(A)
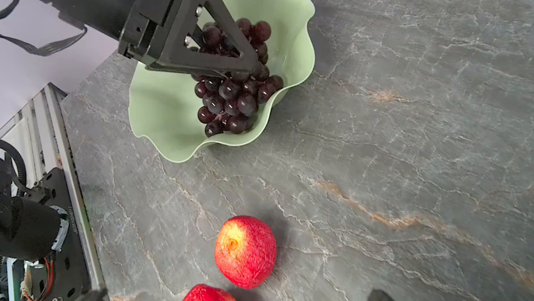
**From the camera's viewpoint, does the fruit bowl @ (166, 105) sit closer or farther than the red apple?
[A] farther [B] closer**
A

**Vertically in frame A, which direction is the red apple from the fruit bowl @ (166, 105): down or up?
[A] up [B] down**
B

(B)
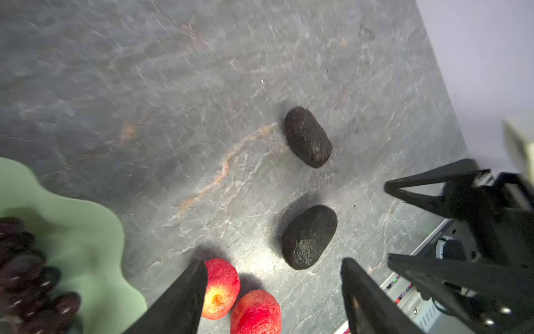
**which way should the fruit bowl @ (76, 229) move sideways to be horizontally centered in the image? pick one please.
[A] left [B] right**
B

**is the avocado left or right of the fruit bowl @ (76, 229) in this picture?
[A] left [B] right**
B

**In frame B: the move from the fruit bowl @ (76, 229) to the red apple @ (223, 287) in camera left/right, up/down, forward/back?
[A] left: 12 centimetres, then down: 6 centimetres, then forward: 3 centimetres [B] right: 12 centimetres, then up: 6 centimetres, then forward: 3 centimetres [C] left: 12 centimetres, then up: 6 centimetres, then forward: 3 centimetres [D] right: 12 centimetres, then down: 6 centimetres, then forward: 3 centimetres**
D

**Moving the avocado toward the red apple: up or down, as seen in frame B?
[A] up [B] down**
B

